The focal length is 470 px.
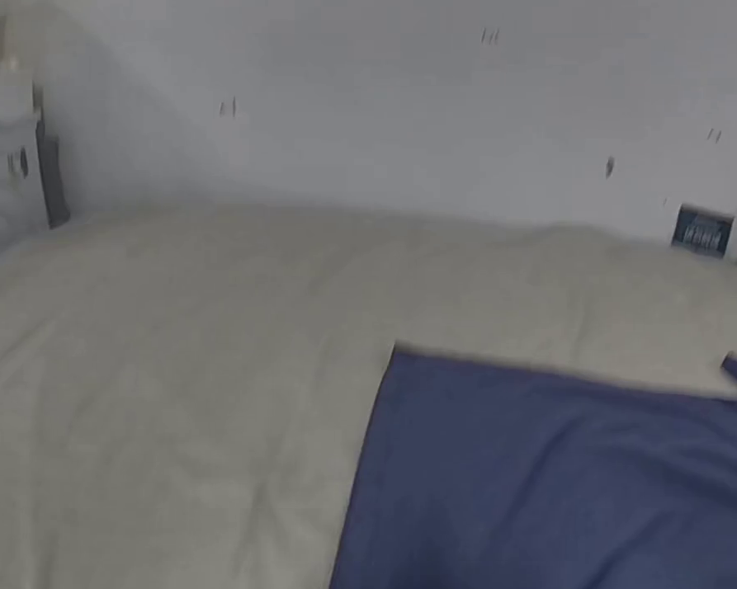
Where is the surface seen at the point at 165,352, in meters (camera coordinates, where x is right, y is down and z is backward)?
(-0.240, 0.058, -0.522)

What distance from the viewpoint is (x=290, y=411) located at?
0.425m

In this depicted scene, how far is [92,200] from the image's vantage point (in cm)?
135.6

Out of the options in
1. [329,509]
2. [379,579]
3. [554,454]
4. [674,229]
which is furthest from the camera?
[674,229]

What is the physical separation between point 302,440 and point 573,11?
3.681 feet

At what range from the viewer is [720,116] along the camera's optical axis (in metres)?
0.945

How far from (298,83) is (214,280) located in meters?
0.665

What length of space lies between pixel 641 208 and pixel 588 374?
83.3 centimetres

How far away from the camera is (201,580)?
0.864 feet

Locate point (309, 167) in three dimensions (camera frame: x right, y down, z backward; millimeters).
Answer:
(-158, -335, -1220)

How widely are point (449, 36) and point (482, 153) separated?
0.304 meters

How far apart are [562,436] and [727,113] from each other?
3.664 ft

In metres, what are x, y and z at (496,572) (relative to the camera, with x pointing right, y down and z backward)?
(0.082, 0.185, -0.264)

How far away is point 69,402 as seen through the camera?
17.37 inches

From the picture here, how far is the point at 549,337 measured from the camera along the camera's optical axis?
1.825 ft

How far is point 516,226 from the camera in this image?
1.059 meters

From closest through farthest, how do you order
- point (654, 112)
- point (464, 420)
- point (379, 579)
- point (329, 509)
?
point (379, 579) → point (329, 509) → point (464, 420) → point (654, 112)

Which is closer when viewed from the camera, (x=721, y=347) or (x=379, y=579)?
(x=379, y=579)

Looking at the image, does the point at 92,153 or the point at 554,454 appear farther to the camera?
the point at 92,153

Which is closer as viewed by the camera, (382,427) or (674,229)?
(382,427)

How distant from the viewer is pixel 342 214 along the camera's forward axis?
1.084 meters

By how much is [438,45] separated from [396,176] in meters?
0.346

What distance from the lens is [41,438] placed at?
38.9cm
